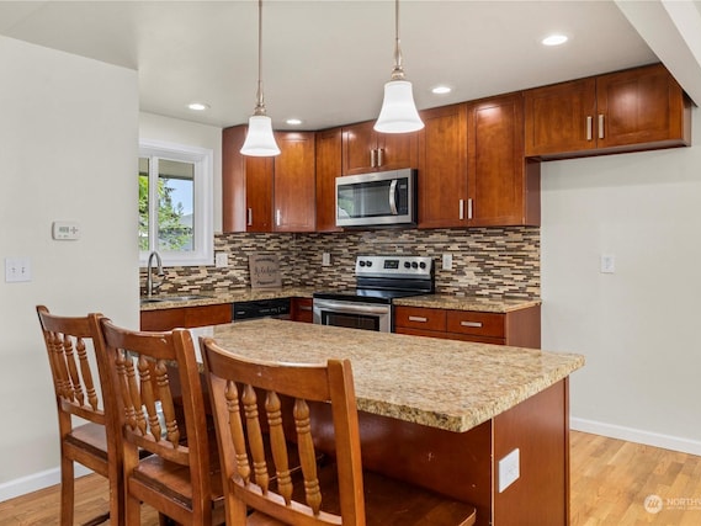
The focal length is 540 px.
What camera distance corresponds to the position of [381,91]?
3.49 m

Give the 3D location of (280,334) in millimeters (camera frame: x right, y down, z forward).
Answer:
(-277, 281, 2136)

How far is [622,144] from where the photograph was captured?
3.12 meters

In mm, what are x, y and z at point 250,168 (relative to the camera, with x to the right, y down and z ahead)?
(-820, -778, 4451)

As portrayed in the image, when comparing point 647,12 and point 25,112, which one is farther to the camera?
point 25,112

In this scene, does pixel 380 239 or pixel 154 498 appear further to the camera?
pixel 380 239

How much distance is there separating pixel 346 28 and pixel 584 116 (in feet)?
5.27

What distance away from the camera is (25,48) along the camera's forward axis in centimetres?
260

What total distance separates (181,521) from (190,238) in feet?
10.9

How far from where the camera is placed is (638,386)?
3381 millimetres

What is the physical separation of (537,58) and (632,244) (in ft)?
4.34

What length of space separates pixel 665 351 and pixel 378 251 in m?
2.21

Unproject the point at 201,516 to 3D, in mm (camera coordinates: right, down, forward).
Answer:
(-364, 619, 1321)

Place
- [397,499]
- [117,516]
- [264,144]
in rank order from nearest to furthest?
[397,499] → [117,516] → [264,144]

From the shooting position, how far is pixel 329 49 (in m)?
2.73

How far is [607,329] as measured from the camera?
349 centimetres

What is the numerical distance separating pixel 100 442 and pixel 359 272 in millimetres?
3089

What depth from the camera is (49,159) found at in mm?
2686

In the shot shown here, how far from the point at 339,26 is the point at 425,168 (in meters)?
1.67

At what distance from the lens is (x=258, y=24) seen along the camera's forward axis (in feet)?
7.87

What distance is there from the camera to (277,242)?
16.6 ft

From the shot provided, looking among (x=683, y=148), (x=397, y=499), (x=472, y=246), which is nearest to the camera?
(x=397, y=499)

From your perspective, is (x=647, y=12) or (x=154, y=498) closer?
(x=154, y=498)
